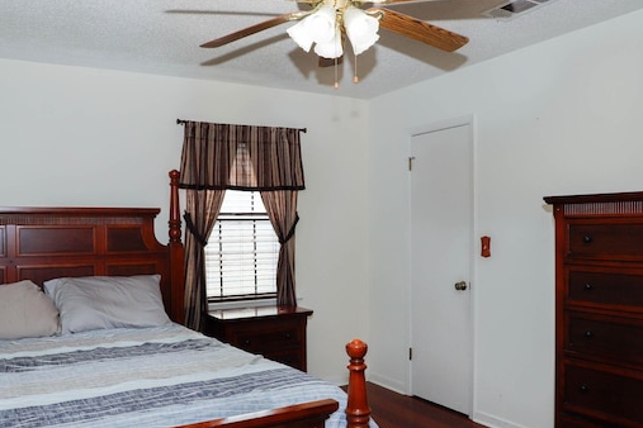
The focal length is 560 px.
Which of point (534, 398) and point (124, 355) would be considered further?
point (534, 398)

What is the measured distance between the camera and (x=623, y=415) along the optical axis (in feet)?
8.74

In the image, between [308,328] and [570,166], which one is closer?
[570,166]

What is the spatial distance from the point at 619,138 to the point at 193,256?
2.94 meters

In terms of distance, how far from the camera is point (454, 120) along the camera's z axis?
4.28 meters

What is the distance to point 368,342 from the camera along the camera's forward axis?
5.17 meters

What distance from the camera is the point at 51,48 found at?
141 inches

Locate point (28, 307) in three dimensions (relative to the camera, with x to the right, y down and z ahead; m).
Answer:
(-1.75, 0.56, 3.25)

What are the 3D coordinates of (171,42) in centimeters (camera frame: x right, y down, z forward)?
(-95, -108, 354)

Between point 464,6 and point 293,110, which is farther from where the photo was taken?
point 293,110

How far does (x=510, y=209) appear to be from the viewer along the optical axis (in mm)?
3842

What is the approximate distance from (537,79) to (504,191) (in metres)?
0.76

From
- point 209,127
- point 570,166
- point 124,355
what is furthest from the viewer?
point 209,127

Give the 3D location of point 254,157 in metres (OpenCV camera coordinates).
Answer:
(-0.55, -0.46, 4.57)

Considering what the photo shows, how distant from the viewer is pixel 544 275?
141 inches

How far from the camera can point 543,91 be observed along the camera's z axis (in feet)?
12.0

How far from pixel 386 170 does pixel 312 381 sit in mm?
2999

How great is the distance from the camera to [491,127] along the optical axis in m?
4.01

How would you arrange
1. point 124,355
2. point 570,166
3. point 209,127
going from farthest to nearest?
point 209,127
point 570,166
point 124,355

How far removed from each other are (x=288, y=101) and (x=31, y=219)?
227cm

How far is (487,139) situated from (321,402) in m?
2.59

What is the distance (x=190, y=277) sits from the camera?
4232mm

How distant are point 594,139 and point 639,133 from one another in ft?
0.88
